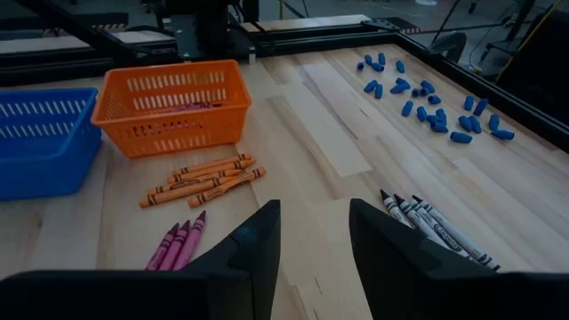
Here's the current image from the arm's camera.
Prompt: If you measured from the camera, would the spot at pixel <277, 92> or the spot at pixel <519, 182> be closer? Tell me briefly.
Response: The spot at pixel <519, 182>, by the look of it.

Prompt: State how much farther from the camera the spot at pixel <404, 97> is than the spot at pixel <537, 228>. (Unit: m) A rough figure will do. Tell me briefly.
Response: 0.17 meters farther.

Prompt: What's the camera depth reading for the spot at pixel <516, 28> in m? A rough figure will do. Tell me briefly.
Response: 2.69 meters.

